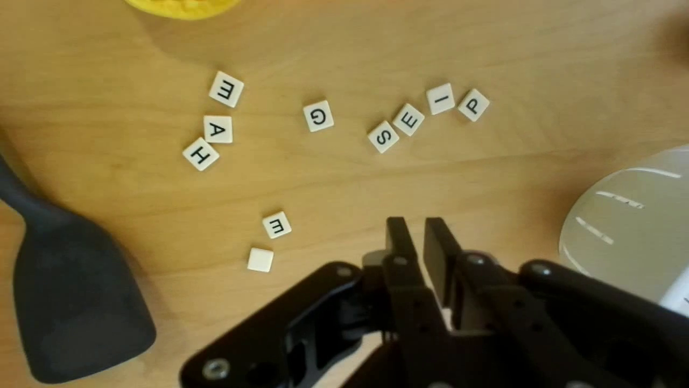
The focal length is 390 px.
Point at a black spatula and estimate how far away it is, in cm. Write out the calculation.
Position in the image: (81, 296)
Endpoints: (13, 272), (114, 239)
Apparent size = √((114 − 13)² + (272 − 239)²) = 106 px
Real size ≈ 7.4 cm
Distance from the camera = focal length × real size ÷ apparent size = 390 × 7.4 ÷ 106 = 27.2 cm
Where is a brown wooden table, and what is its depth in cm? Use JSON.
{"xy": [344, 181], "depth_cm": 31.5}
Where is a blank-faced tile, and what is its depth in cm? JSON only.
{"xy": [260, 260], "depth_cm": 32.6}
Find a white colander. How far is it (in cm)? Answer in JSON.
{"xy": [629, 236], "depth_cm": 24.3}
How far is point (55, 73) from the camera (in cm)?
25.6
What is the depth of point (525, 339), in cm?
8.5
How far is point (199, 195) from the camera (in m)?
0.302
